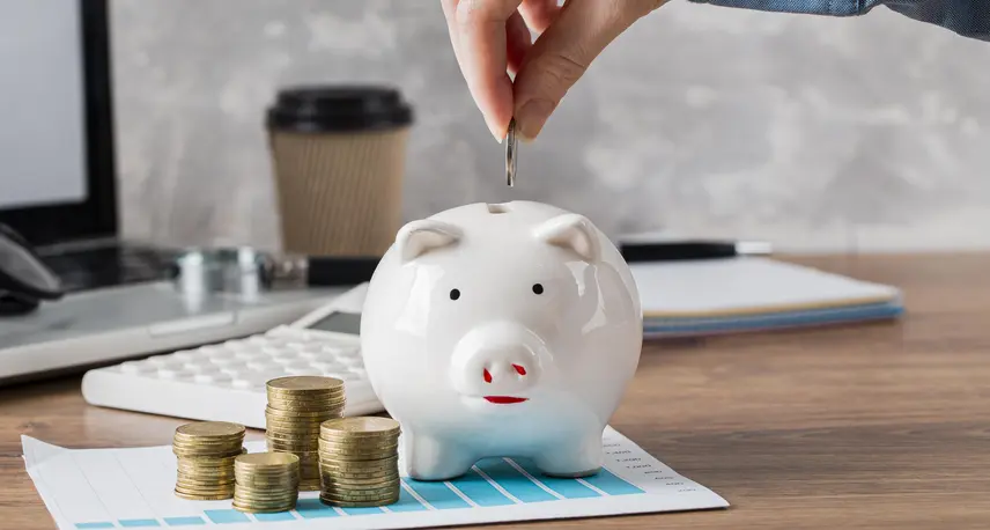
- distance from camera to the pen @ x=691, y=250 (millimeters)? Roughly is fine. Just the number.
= 1236
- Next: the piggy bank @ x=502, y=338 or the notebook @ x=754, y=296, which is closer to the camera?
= piggy bank
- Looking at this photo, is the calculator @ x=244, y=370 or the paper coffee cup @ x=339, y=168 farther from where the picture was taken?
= paper coffee cup
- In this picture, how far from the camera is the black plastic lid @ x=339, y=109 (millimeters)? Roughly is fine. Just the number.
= 1226
